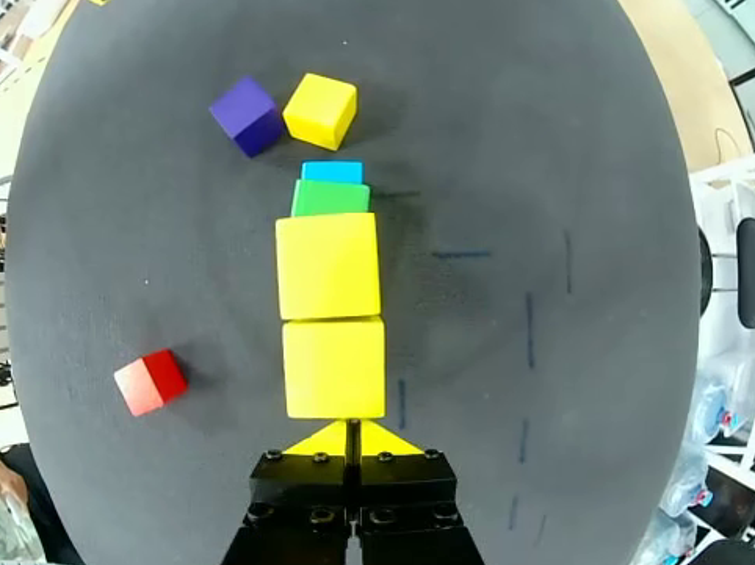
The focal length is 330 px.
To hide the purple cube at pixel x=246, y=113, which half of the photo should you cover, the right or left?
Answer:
left
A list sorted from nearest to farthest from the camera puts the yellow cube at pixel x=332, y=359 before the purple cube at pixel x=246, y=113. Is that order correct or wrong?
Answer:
correct
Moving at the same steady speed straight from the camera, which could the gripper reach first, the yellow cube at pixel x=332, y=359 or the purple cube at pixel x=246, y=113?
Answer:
the yellow cube
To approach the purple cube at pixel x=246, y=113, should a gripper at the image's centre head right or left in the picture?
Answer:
left
